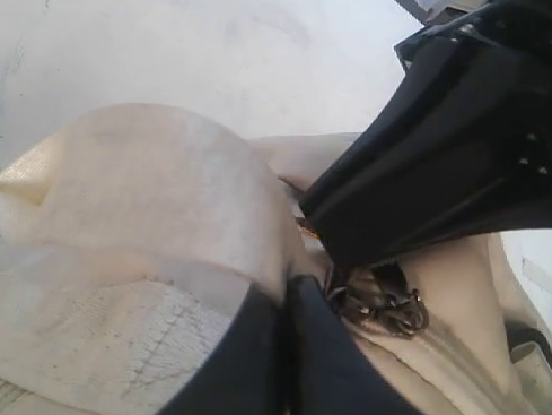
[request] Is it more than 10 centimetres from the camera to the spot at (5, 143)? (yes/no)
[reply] yes
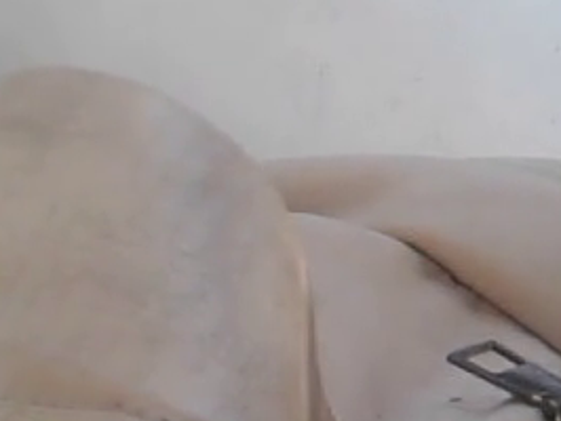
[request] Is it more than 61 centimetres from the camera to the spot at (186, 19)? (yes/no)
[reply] no
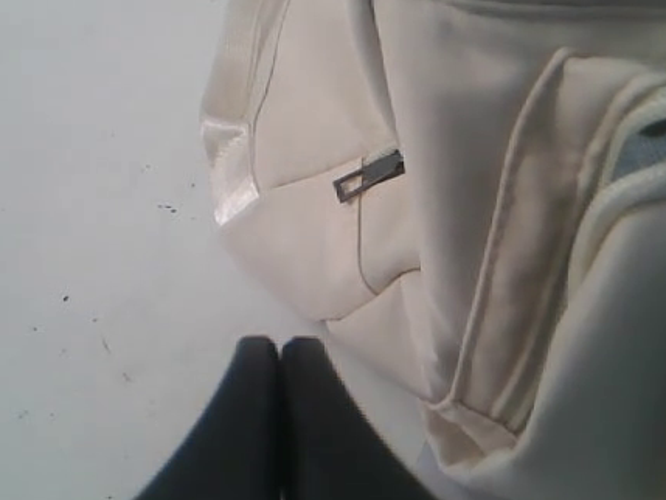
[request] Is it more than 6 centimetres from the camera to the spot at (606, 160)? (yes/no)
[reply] yes
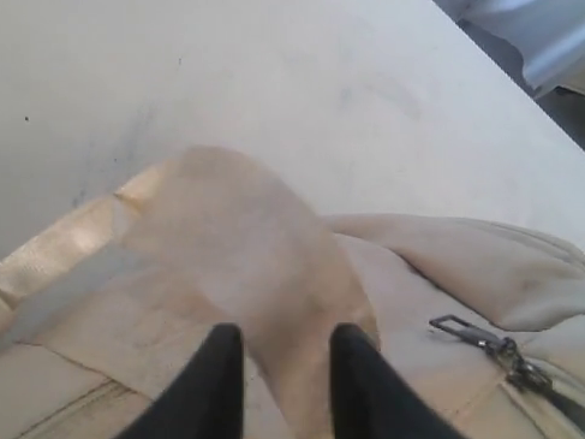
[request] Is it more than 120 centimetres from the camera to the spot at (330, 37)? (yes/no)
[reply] no
